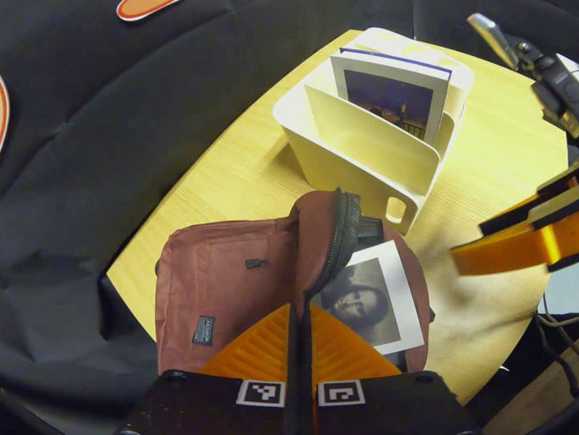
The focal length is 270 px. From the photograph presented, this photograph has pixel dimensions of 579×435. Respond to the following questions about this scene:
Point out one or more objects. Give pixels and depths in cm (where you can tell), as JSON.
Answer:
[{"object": "bookshelf", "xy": [358, 150], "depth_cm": 44.3}, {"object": "portrait cover", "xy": [369, 298]}, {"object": "reddish-brown schoolbag", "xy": [227, 274], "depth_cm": 33.1}, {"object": "wooden table", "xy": [498, 142], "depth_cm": 42.1}]

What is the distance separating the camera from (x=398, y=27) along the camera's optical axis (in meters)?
0.776

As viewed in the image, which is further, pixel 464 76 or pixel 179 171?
pixel 179 171

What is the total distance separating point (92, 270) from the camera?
0.462 m

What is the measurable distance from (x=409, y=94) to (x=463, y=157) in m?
0.244

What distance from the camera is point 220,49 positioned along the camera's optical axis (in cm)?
38.1

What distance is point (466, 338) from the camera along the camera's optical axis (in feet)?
0.995

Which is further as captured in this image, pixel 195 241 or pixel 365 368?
pixel 195 241

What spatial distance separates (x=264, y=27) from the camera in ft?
1.349

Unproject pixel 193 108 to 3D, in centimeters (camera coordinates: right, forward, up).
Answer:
(-18.7, 44.3, 23.8)

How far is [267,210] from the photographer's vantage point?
0.484 meters

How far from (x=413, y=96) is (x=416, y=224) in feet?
0.770

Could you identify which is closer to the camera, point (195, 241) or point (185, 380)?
point (185, 380)

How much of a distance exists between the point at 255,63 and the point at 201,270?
48.8cm

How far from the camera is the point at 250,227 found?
347 millimetres

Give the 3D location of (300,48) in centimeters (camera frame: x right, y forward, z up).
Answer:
(2.8, 56.8, 51.2)

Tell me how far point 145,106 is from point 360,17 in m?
0.826

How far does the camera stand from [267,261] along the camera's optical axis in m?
0.323
